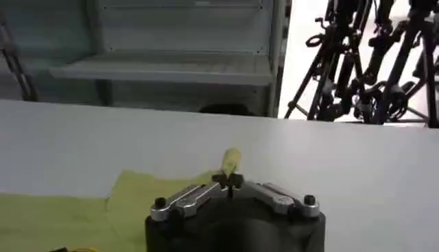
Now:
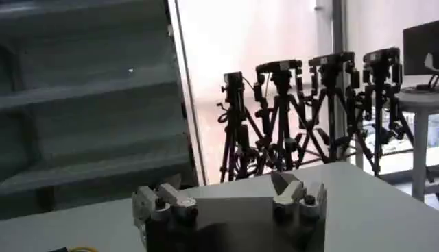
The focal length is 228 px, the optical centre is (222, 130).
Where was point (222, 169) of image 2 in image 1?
[290, 104]
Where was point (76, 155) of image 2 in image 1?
[137, 53]
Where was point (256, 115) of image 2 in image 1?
[369, 43]
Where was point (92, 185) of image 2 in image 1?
[149, 90]
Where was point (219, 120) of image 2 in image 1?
[308, 43]
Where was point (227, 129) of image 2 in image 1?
[319, 56]
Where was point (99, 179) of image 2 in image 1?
[156, 85]
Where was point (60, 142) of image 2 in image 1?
[121, 35]
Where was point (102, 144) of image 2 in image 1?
[164, 46]
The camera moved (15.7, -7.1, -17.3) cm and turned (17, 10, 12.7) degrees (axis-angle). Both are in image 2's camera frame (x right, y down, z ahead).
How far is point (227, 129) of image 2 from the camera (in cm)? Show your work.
Same point in image 1: (319, 56)
Lens distortion: small
With the camera's turn undone = (319, 56) rotated by (-17, -10, -12.7) degrees = (262, 114)
Parallax in x = 262 - 227 = 35 px
Pixels from centre = 262 - 222 = 40 px
Depth = (focal length * move right - pixels from centre * move ahead) / parallax = (228 * 15.7 - 40 * (-17.3)) / 35 = (3579.6 - (-692)) / 35 = 4271.6 / 35 = 122.0 cm
